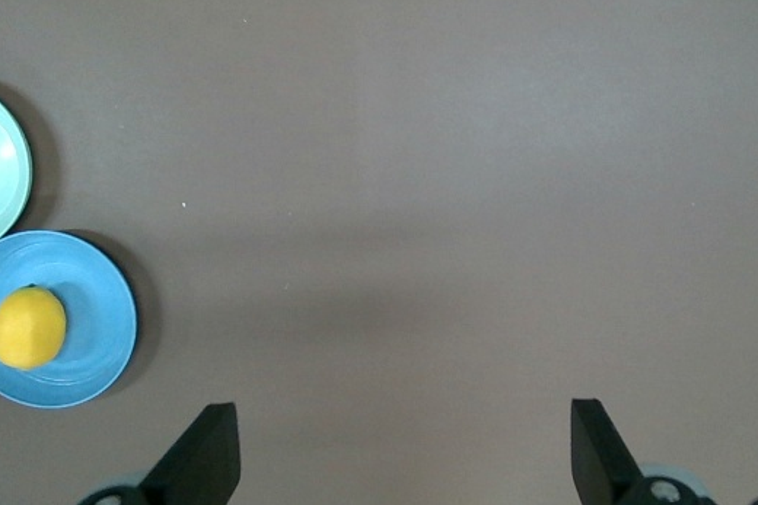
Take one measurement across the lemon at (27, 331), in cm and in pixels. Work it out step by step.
Real size ≈ 8.5 cm
Edge pixels: (27, 286), (27, 368)
Apparent size = 368 − 286 = 82 px
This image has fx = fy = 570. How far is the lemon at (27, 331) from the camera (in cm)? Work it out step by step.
Distance = focal length × real size / apparent size = 570 × 8.5 / 82 = 59.1 cm
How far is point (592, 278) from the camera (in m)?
0.62
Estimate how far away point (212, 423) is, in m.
0.13
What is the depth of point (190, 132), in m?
0.61
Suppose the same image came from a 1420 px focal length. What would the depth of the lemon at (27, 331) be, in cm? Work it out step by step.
Distance = focal length × real size / apparent size = 1420 × 8.5 / 82 = 147.2 cm
